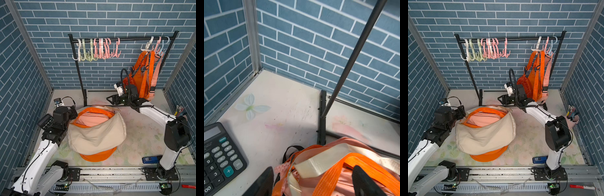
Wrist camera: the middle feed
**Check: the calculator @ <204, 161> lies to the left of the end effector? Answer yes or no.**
Yes

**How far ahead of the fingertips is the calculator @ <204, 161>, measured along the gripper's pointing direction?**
11.0 centimetres.

